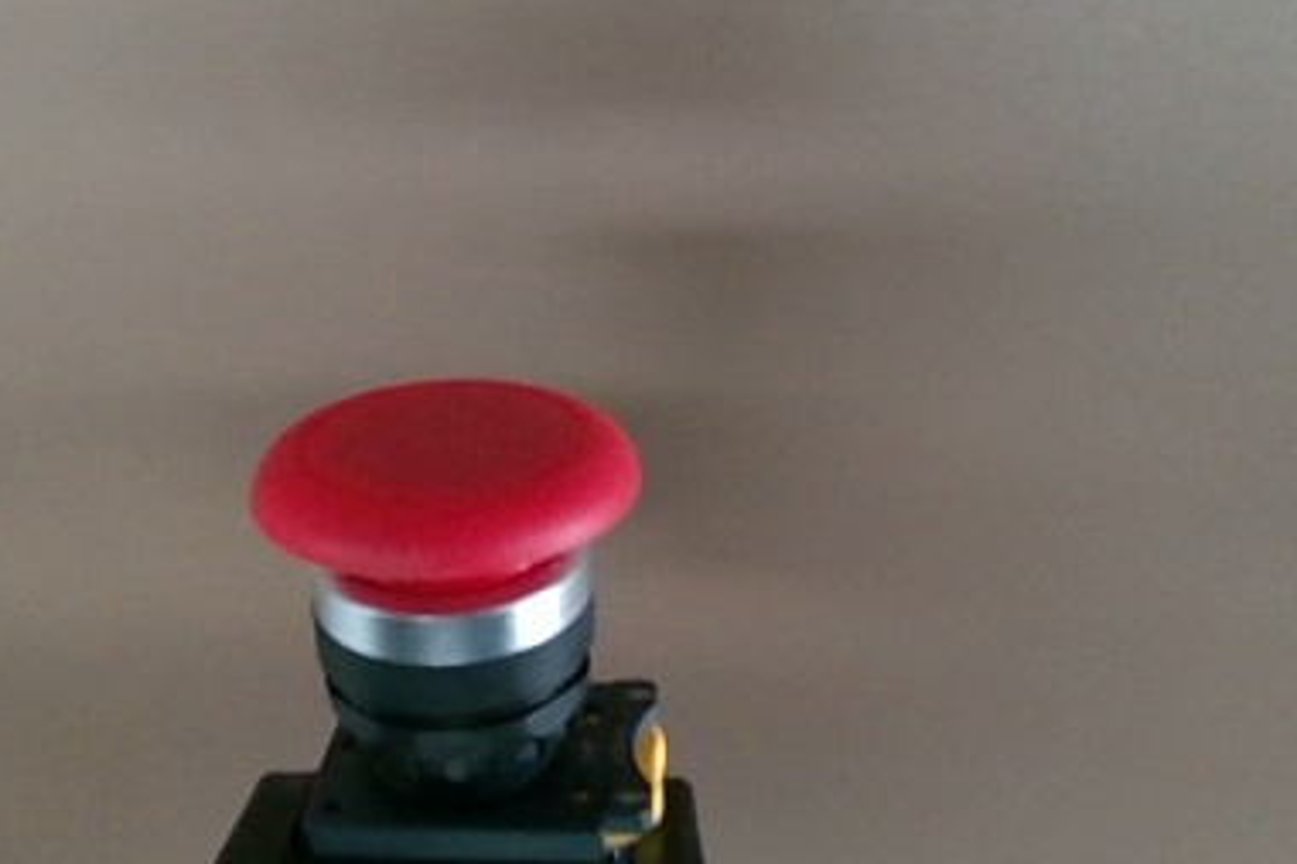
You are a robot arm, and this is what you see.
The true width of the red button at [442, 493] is 0.040 metres.
